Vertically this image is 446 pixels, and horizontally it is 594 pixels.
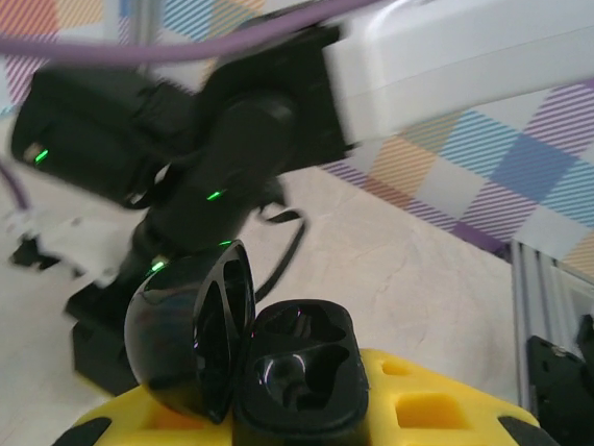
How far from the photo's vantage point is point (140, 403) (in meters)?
0.065

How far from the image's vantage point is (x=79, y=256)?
0.856 feet

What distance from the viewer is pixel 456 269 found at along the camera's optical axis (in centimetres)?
57.5

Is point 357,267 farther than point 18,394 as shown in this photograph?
Yes

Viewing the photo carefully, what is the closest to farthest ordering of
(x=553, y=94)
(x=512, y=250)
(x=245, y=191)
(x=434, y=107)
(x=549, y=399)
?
1. (x=434, y=107)
2. (x=245, y=191)
3. (x=549, y=399)
4. (x=553, y=94)
5. (x=512, y=250)

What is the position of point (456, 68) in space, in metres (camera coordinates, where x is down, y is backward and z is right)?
(-0.064, -0.166, 0.066)

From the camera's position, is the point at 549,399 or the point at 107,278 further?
the point at 549,399

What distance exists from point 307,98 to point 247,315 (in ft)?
0.369

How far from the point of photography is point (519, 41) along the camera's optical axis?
161 mm

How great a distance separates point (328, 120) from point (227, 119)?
44mm

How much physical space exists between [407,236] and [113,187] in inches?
18.47

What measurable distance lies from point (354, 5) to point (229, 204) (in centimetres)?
11.2

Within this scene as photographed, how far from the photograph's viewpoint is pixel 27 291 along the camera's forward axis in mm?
367

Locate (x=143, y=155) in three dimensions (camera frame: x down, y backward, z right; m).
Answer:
(-0.034, -0.207, -0.078)

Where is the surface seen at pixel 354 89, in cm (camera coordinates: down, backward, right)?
(-5.6, -17.0, 2.4)

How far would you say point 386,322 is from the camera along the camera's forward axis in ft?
1.524

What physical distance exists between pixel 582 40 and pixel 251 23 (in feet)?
0.463

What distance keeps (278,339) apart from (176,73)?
785mm

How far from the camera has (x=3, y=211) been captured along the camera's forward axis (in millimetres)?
423

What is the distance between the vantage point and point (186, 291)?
62 millimetres

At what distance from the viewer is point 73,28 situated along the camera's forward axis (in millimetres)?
605

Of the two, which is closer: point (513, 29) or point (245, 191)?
point (513, 29)

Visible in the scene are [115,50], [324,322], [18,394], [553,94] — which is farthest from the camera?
[553,94]
